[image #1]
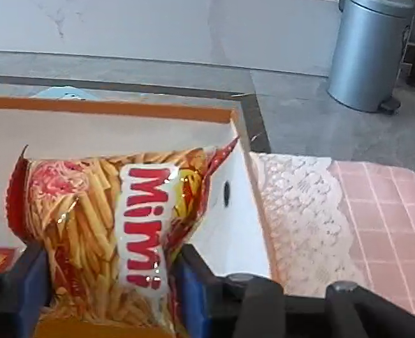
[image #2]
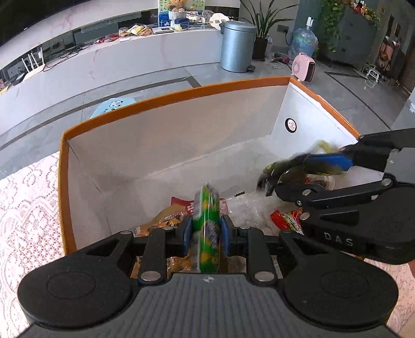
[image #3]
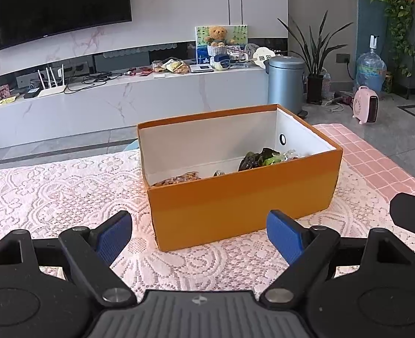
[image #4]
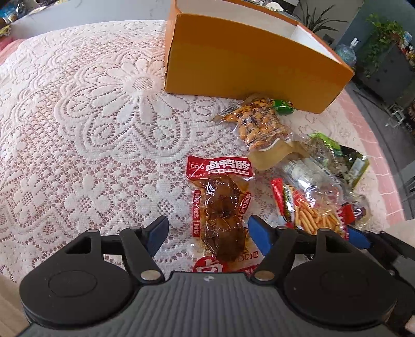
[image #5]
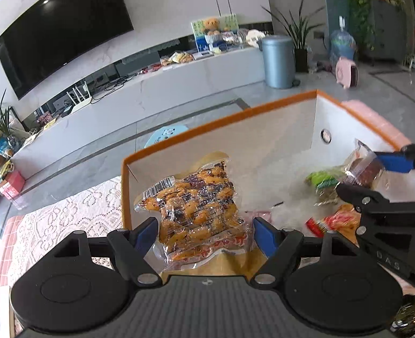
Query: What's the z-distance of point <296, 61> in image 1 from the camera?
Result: 1.72m.
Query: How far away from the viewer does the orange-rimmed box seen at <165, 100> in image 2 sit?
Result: 0.18m.
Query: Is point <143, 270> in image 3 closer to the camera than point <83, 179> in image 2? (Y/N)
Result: N.
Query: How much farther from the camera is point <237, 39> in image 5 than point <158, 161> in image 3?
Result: 0.82m.
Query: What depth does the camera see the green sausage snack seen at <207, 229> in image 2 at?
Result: 0.13m.
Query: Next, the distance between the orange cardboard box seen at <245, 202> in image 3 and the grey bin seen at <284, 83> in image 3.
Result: 1.47m.
